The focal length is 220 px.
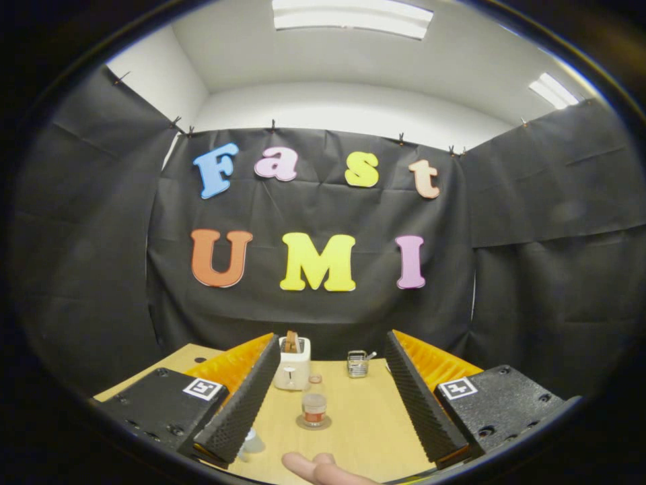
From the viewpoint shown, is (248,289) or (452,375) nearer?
(452,375)

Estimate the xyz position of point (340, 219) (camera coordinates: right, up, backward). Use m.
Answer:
(0.089, 0.134, -1.097)

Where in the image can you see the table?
(367, 430)

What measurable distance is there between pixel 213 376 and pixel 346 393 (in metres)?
0.722

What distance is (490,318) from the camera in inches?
33.72

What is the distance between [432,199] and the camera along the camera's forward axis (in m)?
1.144

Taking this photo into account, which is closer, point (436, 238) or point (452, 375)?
point (452, 375)

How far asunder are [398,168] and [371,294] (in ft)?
2.732

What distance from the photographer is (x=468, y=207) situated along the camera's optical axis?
1122 mm

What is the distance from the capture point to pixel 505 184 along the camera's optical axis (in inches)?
33.49

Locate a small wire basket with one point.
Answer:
[357,364]

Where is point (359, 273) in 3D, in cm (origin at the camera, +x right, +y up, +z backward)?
(17.0, -17.0, -102.6)

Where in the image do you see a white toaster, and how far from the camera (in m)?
(293,364), 0.598 m

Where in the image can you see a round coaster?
(326, 422)

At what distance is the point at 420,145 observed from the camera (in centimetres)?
124.1

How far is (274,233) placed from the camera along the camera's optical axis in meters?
1.065

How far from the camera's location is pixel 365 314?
975 millimetres

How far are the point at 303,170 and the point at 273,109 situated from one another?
0.763 metres

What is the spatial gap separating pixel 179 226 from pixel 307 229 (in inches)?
28.78

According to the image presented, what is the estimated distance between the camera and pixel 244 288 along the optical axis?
3.260 ft

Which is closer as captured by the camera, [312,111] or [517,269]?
[517,269]

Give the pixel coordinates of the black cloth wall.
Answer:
[99, 270]
